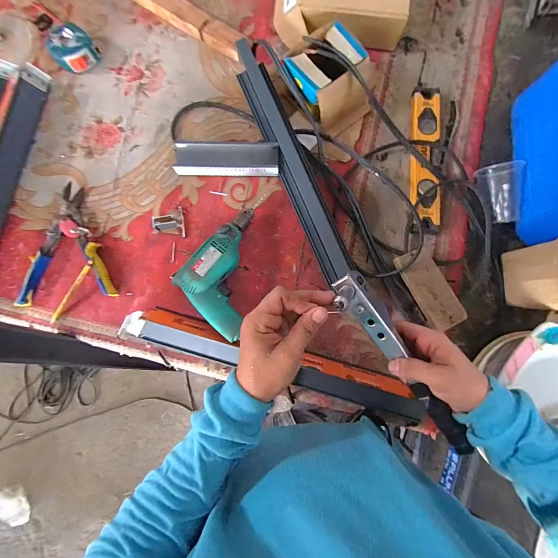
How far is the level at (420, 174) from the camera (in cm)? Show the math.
Endpoints: (425, 87), (424, 225)
Real span ≈ 26.9 cm
Apparent span = √((425 − 424)² + (225 − 87)²) = 138 px
Focal length ≈ 300 px
Distance = focal length × real span / apparent span = 300 × 26.9 / 138 = 58.5 cm
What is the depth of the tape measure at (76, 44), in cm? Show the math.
Endpoints: (52, 26), (93, 68)
Real span ≈ 11.6 cm
Apparent span = √((93 − 52)² + (68 − 26)²) = 59 px
Distance = focal length × real span / apparent span = 300 × 11.6 / 59 = 59.0 cm
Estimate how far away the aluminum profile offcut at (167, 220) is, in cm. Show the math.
Endpoints: (151, 222), (184, 222)
Real span ≈ 6.1 cm
Apparent span = 184 − 151 = 33 px
Distance = focal length × real span / apparent span = 300 × 6.1 / 33 = 55.5 cm
